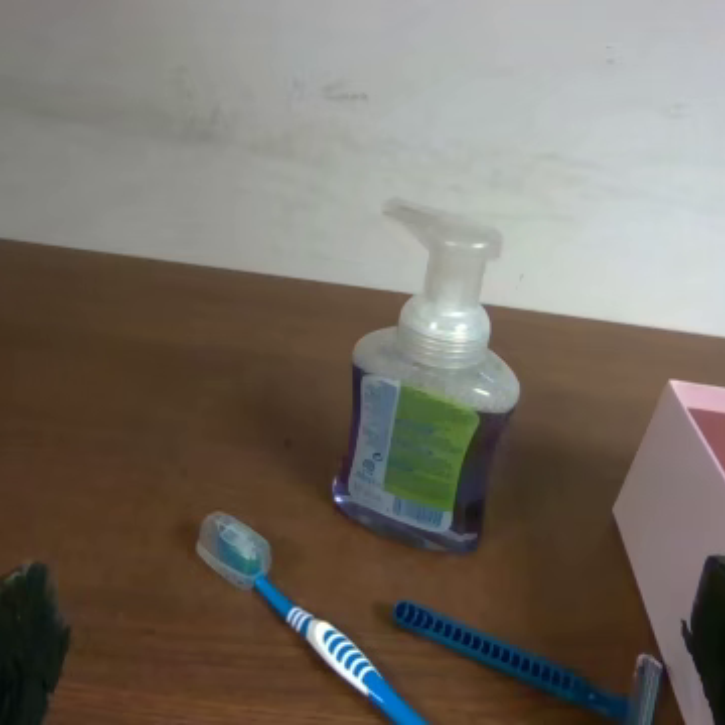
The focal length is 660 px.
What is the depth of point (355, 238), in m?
0.610
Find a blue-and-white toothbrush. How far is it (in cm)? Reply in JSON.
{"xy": [234, 552], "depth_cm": 29.9}
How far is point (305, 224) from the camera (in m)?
0.604
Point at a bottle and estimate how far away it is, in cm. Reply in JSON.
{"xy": [436, 389], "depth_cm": 29.2}
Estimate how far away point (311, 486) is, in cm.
37.2
